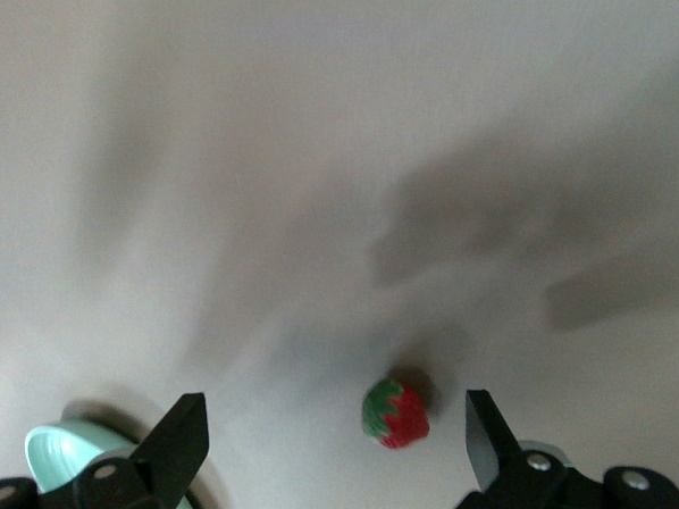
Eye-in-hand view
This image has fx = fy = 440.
Relative to where the gripper currently aims, the pale mint-green plate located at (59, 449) lies 25.3 centimetres to the left and 14.7 centimetres down.
